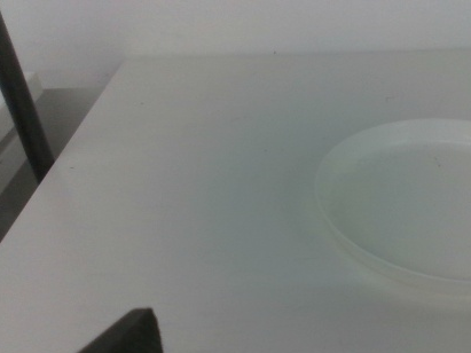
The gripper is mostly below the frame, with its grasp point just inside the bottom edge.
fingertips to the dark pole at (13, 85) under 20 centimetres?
No.

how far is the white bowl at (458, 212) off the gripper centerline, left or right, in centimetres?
Right by 10.2 centimetres.

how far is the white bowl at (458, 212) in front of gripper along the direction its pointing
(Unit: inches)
9.3 inches.

